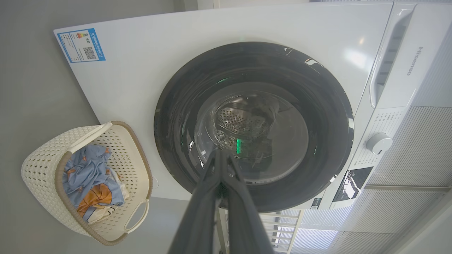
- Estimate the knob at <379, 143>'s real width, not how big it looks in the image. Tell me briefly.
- Probably around 5.0 cm.
